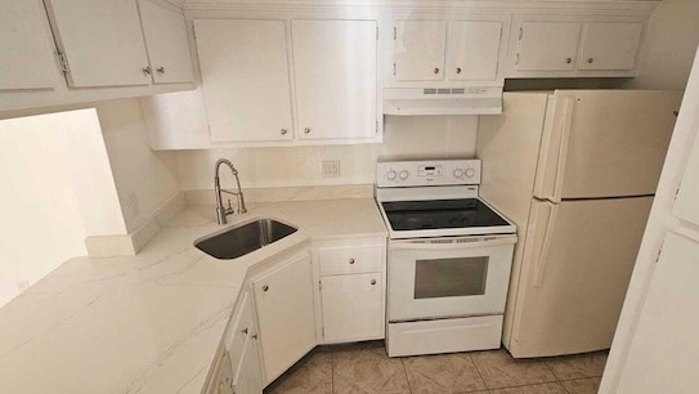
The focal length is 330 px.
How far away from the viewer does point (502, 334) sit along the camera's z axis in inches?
84.5

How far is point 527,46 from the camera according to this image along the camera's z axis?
189 cm

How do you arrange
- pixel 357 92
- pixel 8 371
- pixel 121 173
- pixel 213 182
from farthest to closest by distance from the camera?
pixel 213 182
pixel 357 92
pixel 121 173
pixel 8 371

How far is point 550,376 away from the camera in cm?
198

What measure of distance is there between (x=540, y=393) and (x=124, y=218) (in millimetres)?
2408

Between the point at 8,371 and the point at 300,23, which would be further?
the point at 300,23

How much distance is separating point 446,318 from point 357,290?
0.59 meters

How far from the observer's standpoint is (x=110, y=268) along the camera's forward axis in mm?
1562

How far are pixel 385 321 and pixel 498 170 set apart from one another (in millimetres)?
1204

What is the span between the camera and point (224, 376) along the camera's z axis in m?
1.19

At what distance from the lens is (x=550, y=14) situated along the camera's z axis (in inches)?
72.5

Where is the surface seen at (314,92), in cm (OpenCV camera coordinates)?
(-19, -60, 192)

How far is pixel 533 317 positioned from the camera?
6.33ft

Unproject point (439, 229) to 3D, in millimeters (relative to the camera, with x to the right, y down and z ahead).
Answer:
(520, 188, 1881)

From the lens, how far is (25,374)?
3.29ft

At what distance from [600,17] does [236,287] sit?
245 centimetres

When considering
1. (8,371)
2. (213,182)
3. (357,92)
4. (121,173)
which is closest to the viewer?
(8,371)

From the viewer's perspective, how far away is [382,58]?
1885 mm

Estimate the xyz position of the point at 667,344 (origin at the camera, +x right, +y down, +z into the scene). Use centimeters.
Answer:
(102, 47, 101)

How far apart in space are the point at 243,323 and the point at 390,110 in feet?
4.38

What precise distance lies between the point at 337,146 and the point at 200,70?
920mm

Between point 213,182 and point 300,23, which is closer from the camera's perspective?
point 300,23
